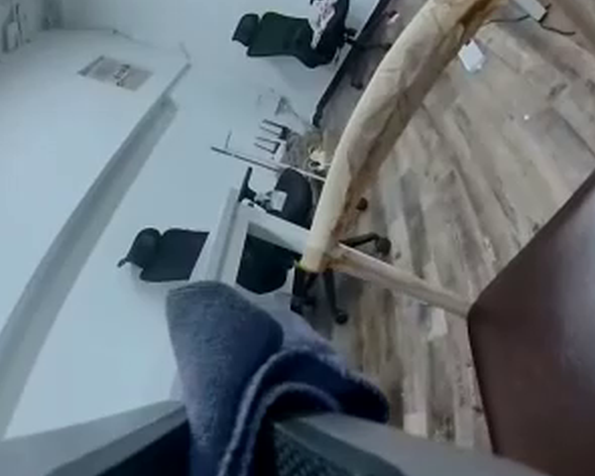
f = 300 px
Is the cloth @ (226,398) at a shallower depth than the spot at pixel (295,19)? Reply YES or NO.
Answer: YES
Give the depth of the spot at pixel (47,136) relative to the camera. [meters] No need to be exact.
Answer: 1.49 m
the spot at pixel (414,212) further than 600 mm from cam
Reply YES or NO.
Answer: YES
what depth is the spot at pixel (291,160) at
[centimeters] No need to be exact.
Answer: 225 cm
